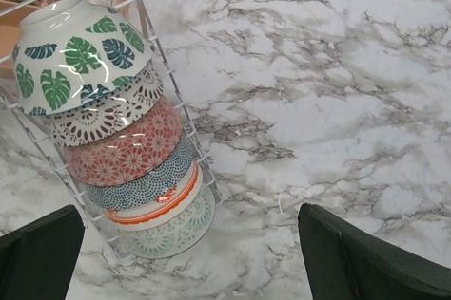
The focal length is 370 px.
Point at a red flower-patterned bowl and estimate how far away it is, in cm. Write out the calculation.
Location: (123, 157)
Endpoints: (75, 176), (181, 121)
Apparent size = √((181 − 75)² + (176 − 121)²) = 119 px
Physical size ≈ 10.5 cm
Distance = focal length × physical size ÷ apparent size = 370 × 10.5 ÷ 119 = 32.6 cm
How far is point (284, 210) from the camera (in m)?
0.53
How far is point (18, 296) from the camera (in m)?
0.10
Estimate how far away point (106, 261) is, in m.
0.48
